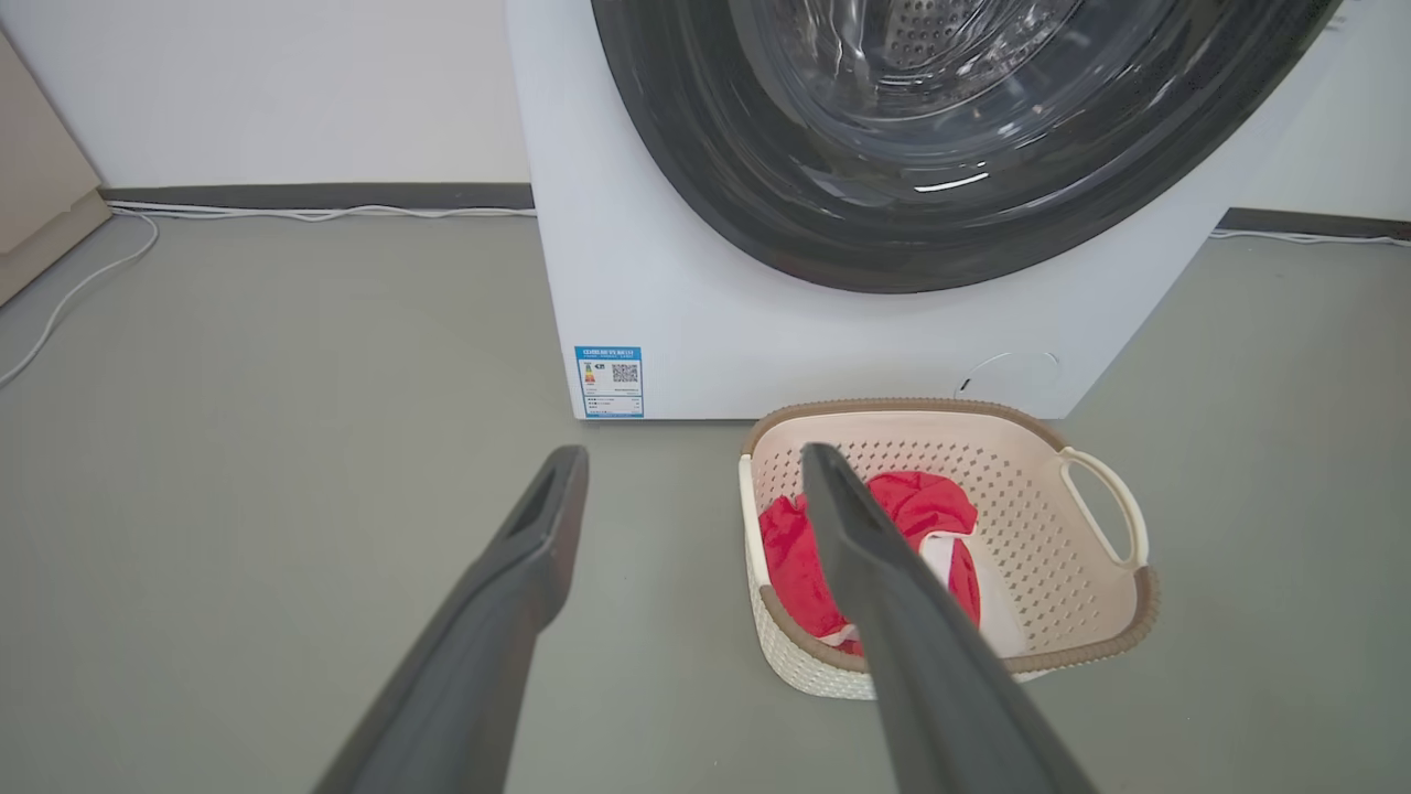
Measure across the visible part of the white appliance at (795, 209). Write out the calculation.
True size: about 59.3 cm
Endpoints: (538, 209), (1226, 209)
Size in pixels = 1226 - 538 = 688 px
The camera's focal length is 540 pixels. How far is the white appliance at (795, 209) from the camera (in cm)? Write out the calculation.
Distance from the camera = focal length * true size / size in pixels = 540 * 59.3 / 688 = 46.5 cm
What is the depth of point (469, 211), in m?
1.02
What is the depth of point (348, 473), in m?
0.60
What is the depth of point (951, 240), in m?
0.44
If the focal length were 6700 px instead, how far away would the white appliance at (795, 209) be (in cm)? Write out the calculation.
Distance from the camera = focal length * true size / size in pixels = 6700 * 59.3 / 688 = 577.5 cm
